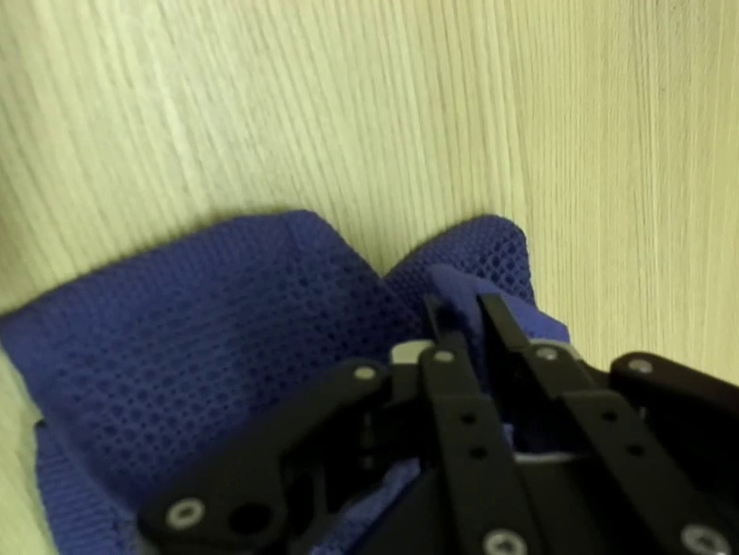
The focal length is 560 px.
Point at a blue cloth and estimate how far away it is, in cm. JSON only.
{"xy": [169, 344], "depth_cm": 16.5}
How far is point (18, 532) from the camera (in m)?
0.166
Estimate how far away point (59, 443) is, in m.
0.162
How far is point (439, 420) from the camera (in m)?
0.099
